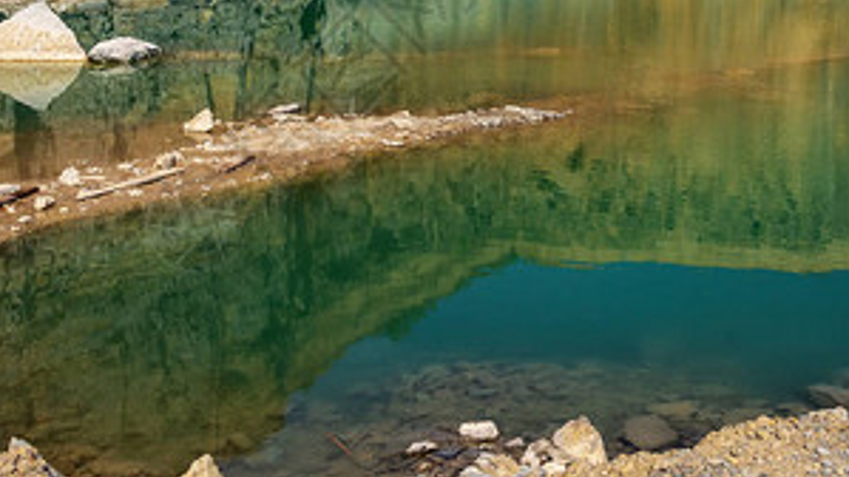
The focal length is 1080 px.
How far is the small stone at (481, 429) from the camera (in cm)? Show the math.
Opposite edges: (457, 432), (500, 430)
Physical span: about 28.9 cm
Span in pixels = sqrt((500 - 457)^2 + (432 - 430)^2) = 43 px
Depth = focal length * physical span / span in pixels = 1080 * 28.9 / 43 = 725.9 cm
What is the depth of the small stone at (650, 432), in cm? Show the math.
Opposite edges: (622, 432), (677, 432)
Physical span: about 38.6 cm
Span in pixels = 677 - 622 = 55 px
Depth = focal length * physical span / span in pixels = 1080 * 38.6 / 55 = 758.0 cm
